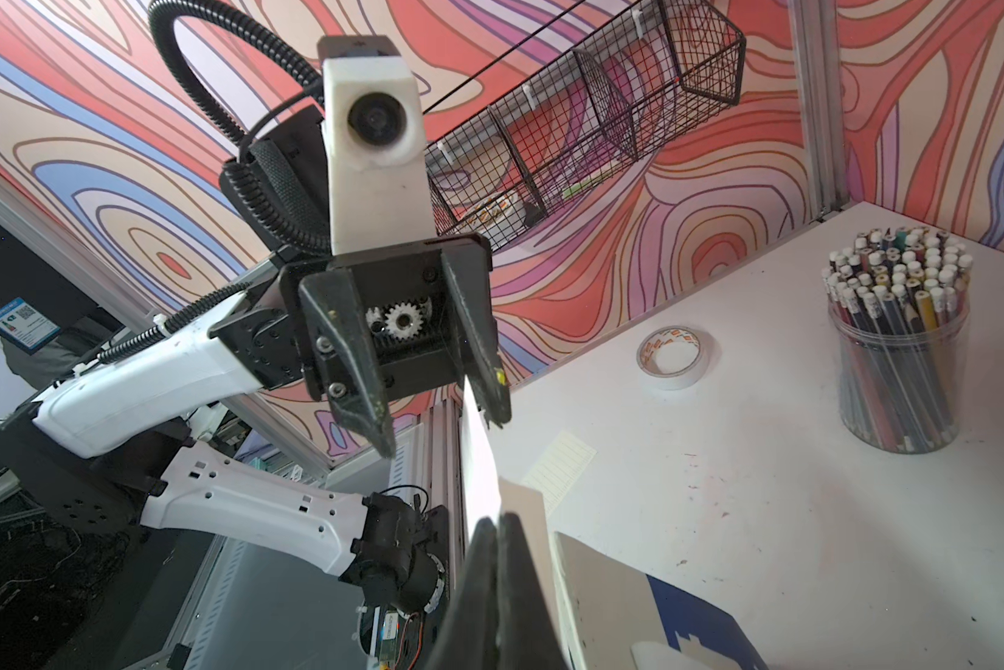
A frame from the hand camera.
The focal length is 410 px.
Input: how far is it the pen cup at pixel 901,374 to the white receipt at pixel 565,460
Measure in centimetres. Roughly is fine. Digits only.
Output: 36
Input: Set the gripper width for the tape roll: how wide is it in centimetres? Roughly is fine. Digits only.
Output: 9
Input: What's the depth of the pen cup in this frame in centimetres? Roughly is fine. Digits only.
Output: 33
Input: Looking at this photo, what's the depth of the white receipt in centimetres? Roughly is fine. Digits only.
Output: 56
